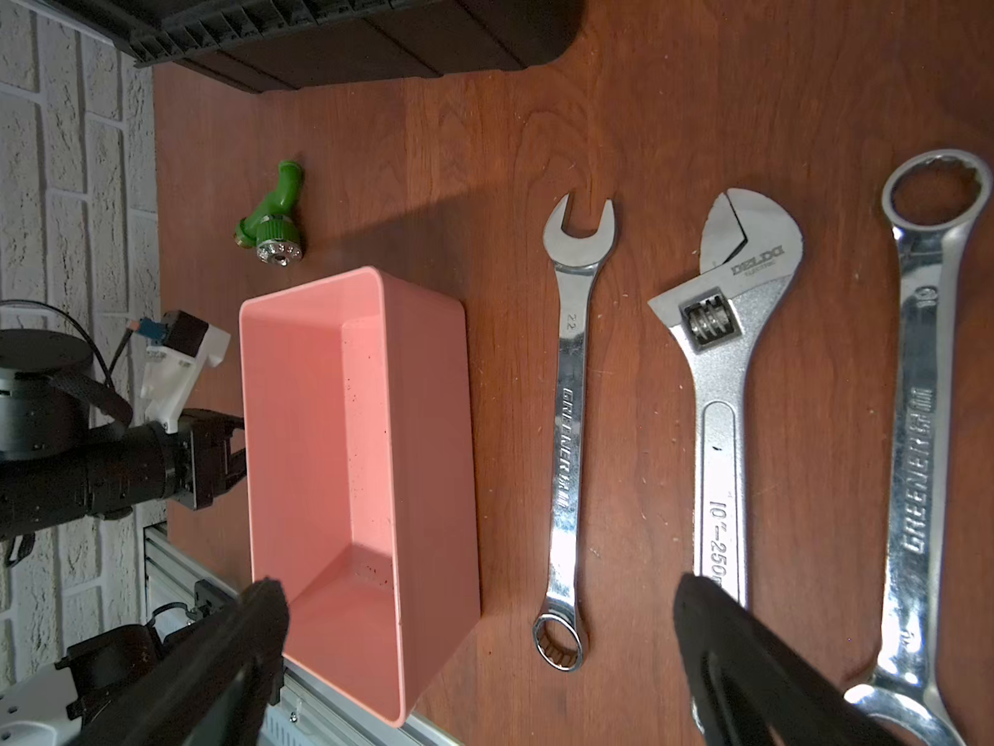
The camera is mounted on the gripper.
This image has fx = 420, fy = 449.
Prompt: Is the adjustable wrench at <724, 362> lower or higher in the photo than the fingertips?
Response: higher

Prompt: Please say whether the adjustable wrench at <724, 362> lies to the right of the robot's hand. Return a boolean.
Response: true

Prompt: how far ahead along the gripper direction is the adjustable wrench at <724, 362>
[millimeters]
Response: 110 millimeters

